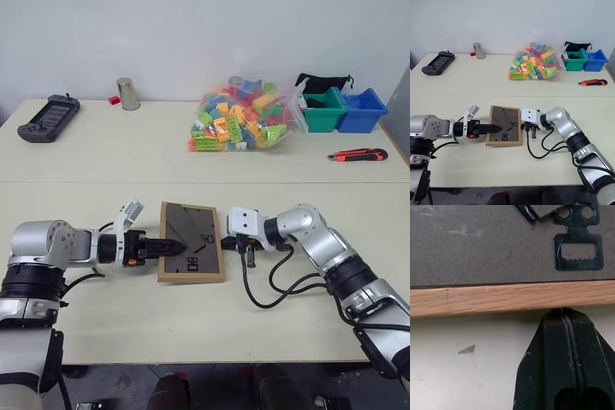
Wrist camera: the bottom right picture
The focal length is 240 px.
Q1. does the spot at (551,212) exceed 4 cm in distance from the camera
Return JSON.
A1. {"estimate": true}

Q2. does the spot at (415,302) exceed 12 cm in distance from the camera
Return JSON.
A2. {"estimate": false}

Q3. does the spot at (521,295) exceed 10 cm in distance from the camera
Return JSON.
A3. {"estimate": false}

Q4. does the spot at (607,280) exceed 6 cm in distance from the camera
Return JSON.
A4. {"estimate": true}

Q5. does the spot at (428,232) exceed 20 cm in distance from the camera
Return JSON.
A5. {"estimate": false}

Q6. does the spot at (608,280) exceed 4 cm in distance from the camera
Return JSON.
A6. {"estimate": true}

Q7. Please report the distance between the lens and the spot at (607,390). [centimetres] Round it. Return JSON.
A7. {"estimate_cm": 6}

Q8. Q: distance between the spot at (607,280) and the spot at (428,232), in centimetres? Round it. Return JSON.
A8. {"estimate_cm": 7}

